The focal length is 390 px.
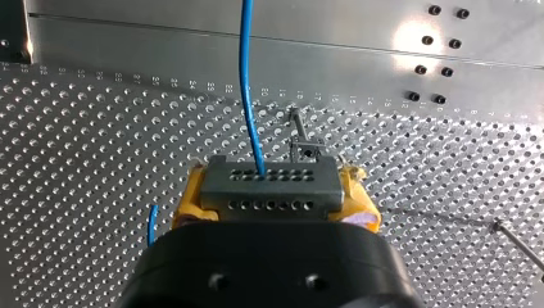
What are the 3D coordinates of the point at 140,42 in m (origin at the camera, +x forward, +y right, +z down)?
(0.430, -0.147, -0.135)

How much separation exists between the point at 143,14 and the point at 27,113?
0.186 meters

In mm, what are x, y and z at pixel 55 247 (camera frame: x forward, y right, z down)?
(526, -295, 111)

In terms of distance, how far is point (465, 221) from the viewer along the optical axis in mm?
510

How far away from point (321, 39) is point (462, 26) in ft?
0.500

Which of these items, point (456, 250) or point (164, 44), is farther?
point (456, 250)

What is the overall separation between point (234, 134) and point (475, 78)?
0.285 meters

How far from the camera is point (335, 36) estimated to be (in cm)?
42.6

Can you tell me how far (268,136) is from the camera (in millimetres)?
469

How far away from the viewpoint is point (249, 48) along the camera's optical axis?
0.431 meters

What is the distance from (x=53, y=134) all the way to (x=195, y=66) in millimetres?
195

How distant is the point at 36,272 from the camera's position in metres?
0.542

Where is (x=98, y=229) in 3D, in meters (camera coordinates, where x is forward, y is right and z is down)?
(0.515, -0.233, 0.085)

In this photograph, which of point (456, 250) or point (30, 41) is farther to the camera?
point (456, 250)

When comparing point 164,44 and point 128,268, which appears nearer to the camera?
point 164,44

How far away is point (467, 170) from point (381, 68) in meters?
0.172

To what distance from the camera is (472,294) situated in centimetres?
55.4

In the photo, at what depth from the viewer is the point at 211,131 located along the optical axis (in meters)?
0.466

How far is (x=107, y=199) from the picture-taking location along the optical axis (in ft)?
1.639

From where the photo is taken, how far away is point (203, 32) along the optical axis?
0.427m

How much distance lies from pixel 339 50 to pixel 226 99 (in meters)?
0.140
